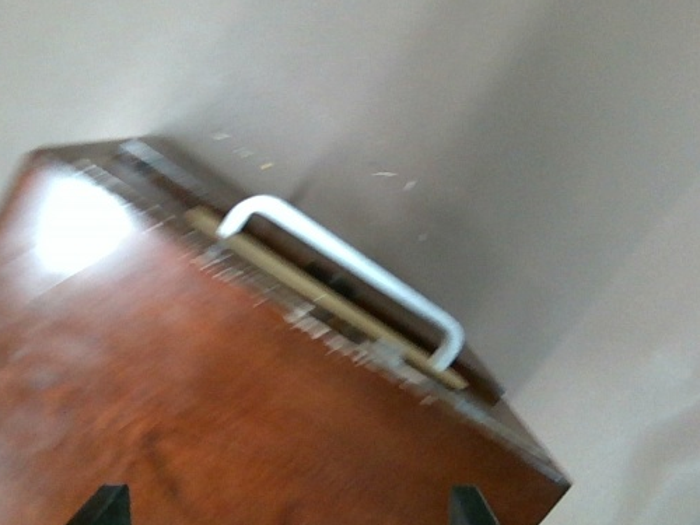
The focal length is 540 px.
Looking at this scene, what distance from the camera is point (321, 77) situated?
0.445 metres

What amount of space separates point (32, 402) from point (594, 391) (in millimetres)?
504

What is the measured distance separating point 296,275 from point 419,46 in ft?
0.782

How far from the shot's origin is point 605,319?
53.4 cm

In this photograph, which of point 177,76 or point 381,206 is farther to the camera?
point 381,206

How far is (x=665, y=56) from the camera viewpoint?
1.571 ft

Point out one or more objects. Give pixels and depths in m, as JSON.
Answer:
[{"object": "thin pale strip", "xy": [338, 307], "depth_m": 0.323}]

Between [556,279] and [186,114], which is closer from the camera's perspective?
[186,114]

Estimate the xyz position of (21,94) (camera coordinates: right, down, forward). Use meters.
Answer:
(-0.257, -0.132, 0.418)

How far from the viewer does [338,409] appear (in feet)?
0.945

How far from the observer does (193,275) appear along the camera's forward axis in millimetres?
260

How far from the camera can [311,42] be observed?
0.438 m

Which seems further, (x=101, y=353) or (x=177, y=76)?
(x=177, y=76)

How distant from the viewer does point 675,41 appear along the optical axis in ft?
1.564

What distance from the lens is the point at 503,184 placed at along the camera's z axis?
19.19 inches

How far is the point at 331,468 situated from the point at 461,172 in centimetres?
28.6

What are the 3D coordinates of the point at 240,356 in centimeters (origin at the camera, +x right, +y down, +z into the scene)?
(-5.6, 4.8, 27.3)

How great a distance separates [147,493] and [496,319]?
34.9 centimetres
